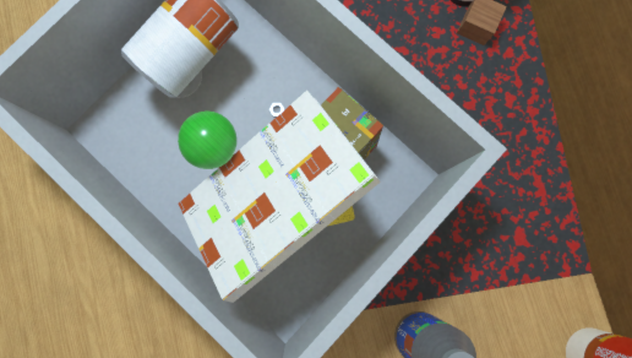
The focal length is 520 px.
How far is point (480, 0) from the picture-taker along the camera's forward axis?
635 millimetres

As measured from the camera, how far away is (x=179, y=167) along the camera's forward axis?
0.64 meters

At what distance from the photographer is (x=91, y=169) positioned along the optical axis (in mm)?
554

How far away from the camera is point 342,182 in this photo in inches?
17.69

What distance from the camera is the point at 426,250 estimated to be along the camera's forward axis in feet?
2.08

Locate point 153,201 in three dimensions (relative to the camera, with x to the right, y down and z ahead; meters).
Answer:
(-0.197, 0.027, 0.629)

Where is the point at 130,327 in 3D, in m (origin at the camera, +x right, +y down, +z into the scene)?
(-0.219, 0.175, 0.612)

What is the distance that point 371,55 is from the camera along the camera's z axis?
499mm

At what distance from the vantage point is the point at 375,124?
21.82 inches

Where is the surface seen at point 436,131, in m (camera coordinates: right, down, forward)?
(0.122, -0.048, 0.531)

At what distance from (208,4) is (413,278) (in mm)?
386

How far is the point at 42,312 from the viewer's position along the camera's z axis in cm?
61.2

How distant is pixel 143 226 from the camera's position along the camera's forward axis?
1.734ft
